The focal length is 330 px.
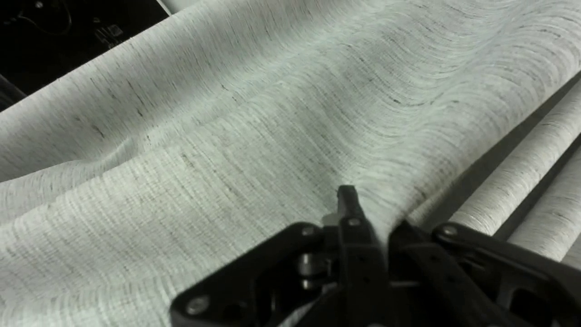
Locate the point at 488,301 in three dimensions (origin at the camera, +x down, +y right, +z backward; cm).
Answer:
(3.2, 4.6, -7.8)

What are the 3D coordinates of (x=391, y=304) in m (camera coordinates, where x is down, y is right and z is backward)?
(0.032, 0.023, -0.077)

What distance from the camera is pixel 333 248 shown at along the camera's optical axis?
12.0cm

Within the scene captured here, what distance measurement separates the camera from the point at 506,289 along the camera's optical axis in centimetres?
10.3

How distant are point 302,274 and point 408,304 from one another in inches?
1.64

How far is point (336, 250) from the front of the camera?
0.120 m

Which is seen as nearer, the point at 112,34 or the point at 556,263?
the point at 556,263

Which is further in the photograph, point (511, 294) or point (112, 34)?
point (112, 34)

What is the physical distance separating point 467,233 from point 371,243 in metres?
0.036

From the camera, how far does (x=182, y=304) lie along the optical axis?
0.282 ft

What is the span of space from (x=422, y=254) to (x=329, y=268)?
0.113 ft

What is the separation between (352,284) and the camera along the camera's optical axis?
0.086 m

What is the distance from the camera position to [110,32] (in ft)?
5.314

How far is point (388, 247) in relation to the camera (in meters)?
0.116

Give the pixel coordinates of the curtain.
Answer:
(218,168)

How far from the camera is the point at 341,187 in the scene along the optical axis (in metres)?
0.164
